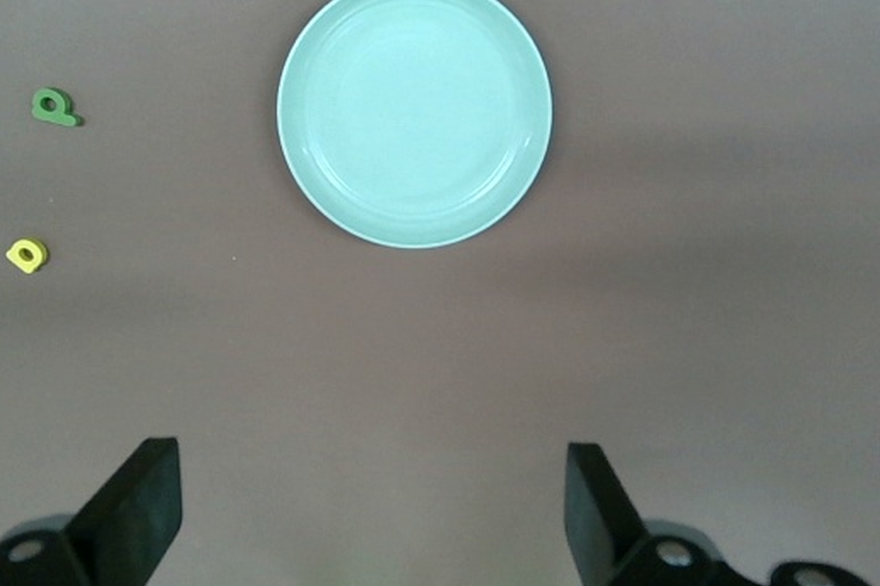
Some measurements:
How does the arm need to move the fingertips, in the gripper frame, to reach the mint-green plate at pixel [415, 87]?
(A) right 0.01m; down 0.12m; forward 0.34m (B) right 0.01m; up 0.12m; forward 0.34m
(B)

